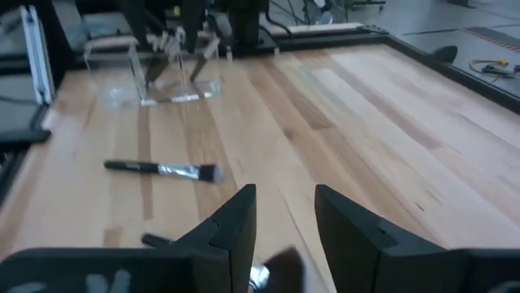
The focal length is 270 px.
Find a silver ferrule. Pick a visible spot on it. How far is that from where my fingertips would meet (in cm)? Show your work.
Where the fingertips would meet: pixel (286, 193), depth ≈ 10.9 cm
Silver ferrule: pixel (187, 170), depth ≈ 29.7 cm
Ahead = object depth - fingertip depth = 29.7 - 10.9 = 18.8 cm
Right of the fingertips ≈ -9.3 cm
Down from the fingertips ≈ 0.7 cm
Total distance = √(ahead² + right² + down²) = √(18.8² + (-9.3)² + 0.7²) = 21.0 cm
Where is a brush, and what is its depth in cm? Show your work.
Location: (206, 173)
Opposite edges: (107, 169), (221, 174)
Apparent span = √((221 - 107)² + (174 - 169)²) = 114 px
Physical span ≈ 13.3 cm
Depth = focal length · physical span / apparent span = 270 · 13.3 / 114 = 31.5 cm
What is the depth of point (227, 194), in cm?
28.3
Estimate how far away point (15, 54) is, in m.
0.47
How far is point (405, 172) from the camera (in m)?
0.32
